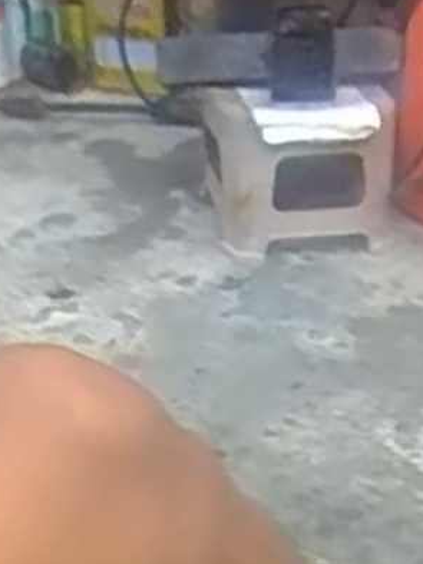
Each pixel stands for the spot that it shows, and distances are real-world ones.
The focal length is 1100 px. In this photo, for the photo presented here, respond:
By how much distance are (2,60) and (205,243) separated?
2.104ft

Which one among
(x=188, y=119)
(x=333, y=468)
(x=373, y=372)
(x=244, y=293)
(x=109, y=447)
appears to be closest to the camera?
(x=109, y=447)

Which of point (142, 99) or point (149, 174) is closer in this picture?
point (149, 174)

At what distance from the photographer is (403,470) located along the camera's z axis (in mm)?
991

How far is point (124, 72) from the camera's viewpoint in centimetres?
187.5

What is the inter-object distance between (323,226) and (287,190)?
63mm

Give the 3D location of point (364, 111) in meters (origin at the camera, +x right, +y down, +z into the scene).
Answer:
(0.180, -0.198, 1.310)

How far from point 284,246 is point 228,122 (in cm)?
16.2

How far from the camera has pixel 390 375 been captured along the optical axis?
44.42 inches

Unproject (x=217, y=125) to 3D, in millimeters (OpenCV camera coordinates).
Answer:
(9, -192, 1411)

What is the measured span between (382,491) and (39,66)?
1.193m

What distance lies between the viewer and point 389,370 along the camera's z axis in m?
1.134

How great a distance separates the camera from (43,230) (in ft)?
4.747

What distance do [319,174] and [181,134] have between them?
40.3cm

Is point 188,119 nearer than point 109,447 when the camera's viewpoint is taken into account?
No

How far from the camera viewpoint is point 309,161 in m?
1.312

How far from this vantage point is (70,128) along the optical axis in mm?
1764

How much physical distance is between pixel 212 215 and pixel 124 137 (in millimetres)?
307

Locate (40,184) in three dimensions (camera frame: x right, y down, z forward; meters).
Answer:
(-0.233, -0.131, 1.578)

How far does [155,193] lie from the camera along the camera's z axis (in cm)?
154.0

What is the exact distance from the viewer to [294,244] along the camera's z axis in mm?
1368

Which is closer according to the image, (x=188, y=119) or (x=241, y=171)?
(x=241, y=171)

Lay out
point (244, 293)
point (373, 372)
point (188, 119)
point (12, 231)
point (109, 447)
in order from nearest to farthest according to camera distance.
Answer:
point (109, 447)
point (373, 372)
point (244, 293)
point (12, 231)
point (188, 119)
